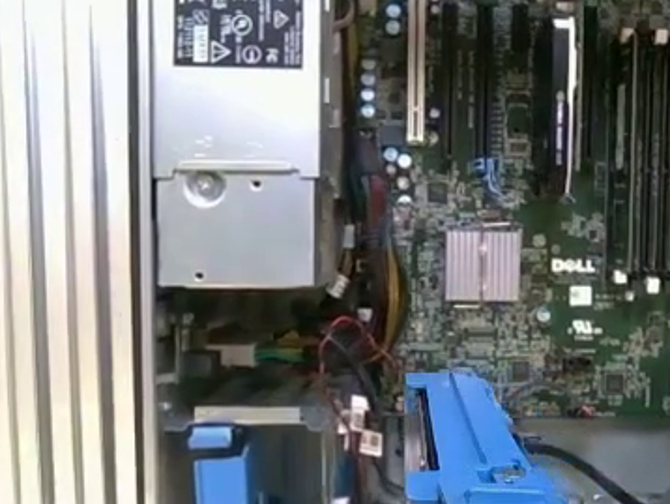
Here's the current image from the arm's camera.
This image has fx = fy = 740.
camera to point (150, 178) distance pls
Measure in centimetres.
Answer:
Depth: 31.1 centimetres.
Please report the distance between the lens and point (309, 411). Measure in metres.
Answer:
It's about 0.326 metres away.
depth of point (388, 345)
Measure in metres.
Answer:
The camera is 0.401 metres from point (388, 345).
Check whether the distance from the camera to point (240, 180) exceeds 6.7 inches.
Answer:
Yep
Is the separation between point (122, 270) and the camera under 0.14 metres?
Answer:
Nope
